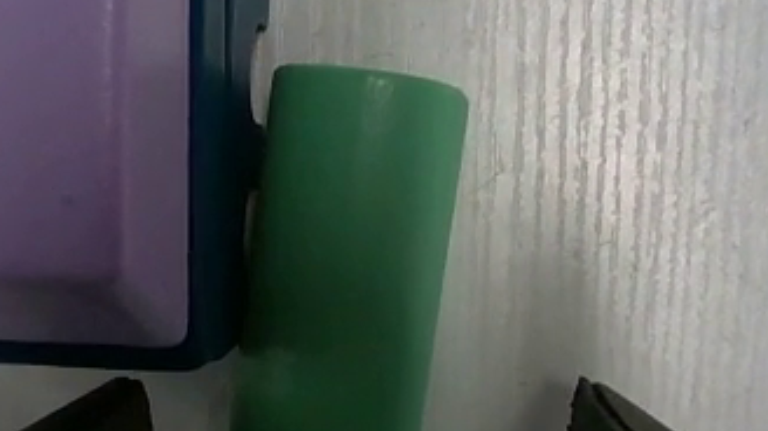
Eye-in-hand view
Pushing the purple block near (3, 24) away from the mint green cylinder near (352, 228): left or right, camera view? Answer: left
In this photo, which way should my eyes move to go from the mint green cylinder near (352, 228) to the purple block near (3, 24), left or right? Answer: left
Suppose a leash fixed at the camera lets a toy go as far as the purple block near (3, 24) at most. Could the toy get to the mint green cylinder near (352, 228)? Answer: no
